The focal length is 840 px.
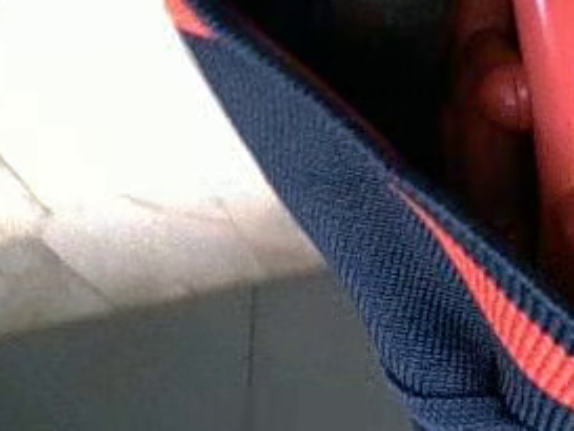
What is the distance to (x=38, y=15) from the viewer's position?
95.9 centimetres

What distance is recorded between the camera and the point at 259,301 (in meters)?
0.909

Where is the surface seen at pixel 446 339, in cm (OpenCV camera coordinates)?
(1.7, 1.3, 9.0)

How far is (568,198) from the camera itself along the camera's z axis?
2.45 inches

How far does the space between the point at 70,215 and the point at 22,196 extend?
6.8cm

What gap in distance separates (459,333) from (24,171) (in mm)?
1111

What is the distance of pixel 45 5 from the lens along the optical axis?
3.107 ft

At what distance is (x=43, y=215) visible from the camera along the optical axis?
1.195 m

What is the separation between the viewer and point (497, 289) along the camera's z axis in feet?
0.217

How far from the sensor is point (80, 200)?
3.838 ft

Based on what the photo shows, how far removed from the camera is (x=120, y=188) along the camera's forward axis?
1.148 m

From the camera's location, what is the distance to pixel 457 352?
9.1 cm

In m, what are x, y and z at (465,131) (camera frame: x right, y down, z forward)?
(0.015, -0.007, 0.070)

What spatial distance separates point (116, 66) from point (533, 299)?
98.2 cm

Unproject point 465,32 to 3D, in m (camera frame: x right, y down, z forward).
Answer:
(0.015, -0.015, 0.066)

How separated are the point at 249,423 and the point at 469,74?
2.507 ft
